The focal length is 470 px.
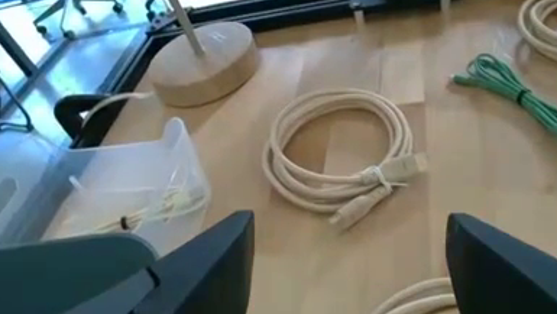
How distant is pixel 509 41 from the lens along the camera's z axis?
1.581 feet

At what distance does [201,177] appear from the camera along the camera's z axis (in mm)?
459

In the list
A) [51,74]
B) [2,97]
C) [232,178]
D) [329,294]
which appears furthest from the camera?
[51,74]

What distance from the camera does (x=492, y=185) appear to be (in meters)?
0.364

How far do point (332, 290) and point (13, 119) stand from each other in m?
2.657

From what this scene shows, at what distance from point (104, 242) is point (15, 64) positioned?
3147mm

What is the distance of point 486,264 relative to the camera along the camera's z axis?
0.274ft

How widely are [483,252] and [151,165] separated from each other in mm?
452

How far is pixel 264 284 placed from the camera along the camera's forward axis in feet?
1.200

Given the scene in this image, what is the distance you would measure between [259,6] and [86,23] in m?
3.057

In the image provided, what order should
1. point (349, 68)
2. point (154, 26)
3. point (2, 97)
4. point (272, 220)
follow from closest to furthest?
1. point (272, 220)
2. point (349, 68)
3. point (154, 26)
4. point (2, 97)

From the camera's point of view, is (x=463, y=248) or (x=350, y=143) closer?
(x=463, y=248)

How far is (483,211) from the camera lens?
349mm

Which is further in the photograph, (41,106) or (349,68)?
(41,106)

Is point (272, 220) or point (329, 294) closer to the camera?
point (329, 294)

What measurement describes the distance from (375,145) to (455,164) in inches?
2.99

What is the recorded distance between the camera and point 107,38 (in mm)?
3091

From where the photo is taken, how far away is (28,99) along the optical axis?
9.011ft

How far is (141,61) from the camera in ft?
2.231

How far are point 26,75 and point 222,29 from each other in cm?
267.4

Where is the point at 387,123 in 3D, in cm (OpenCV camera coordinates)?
(10.3, -3.1, 43.8)

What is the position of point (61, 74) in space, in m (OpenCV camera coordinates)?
(-1.289, -0.492, 2.854)

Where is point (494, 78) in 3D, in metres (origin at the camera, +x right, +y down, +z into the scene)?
(0.205, -0.074, 0.431)
